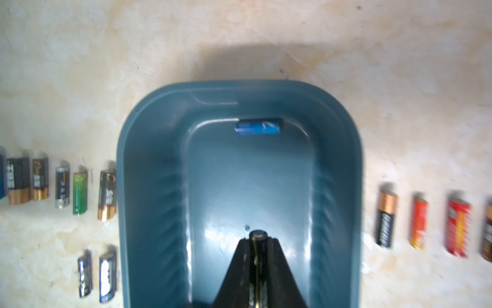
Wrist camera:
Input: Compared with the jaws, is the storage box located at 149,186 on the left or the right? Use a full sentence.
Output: Relative to the end effector, the storage box located at 149,186 falls on the left.
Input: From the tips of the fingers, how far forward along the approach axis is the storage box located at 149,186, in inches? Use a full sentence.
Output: To be level with the storage box located at 149,186, the gripper must still advance 2.1 in.
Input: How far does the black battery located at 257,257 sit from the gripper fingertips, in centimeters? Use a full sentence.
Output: The gap between the jaw tips and the black battery located at 257,257 is about 1.3 cm.
